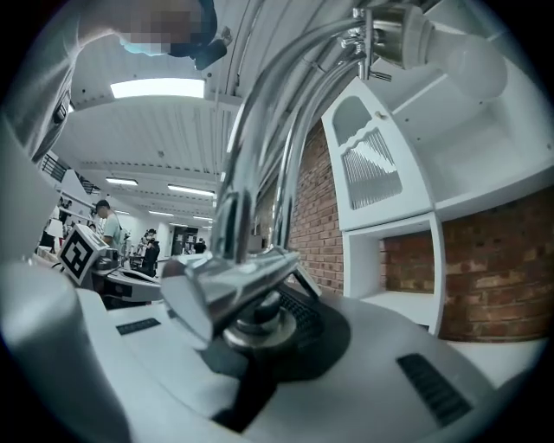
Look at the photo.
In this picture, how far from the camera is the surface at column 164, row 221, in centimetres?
358.6cm

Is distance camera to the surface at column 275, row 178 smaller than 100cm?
Nope

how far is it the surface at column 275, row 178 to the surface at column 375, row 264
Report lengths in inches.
84.5in

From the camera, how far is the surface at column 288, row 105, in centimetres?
129.4cm

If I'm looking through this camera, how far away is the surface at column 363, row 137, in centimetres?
36.3cm

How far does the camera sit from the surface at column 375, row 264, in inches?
17.9in

